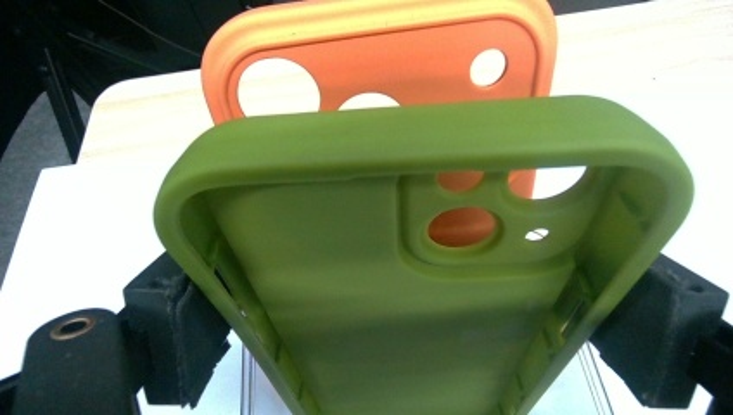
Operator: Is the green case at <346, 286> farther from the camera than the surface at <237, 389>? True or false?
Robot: False
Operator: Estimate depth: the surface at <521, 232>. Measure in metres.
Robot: Roughly 0.07 metres
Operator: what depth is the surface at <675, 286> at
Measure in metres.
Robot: Roughly 0.06 metres
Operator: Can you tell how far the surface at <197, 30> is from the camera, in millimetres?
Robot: Roughly 1131 millimetres
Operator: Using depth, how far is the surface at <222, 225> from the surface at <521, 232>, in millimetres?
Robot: Roughly 54 millimetres
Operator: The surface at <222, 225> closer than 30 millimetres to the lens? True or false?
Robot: False
